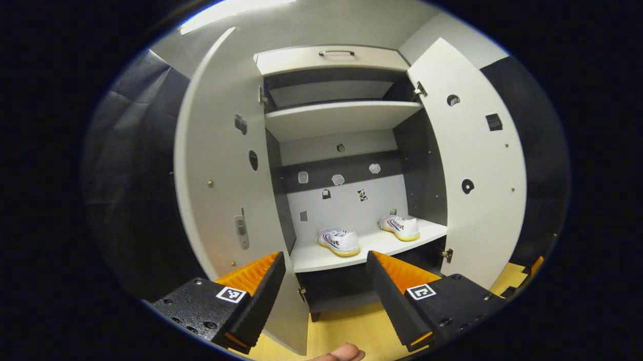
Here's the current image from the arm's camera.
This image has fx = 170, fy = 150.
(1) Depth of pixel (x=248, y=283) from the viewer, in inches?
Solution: About 3.2 in from the camera.
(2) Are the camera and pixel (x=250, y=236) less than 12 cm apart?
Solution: no
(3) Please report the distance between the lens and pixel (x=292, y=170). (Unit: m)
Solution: Around 0.619 m.
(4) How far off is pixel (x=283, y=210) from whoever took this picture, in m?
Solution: Roughly 0.491 m from the viewpoint.
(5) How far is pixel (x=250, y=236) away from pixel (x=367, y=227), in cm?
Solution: approx 51.0 cm
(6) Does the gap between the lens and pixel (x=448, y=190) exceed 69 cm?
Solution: no
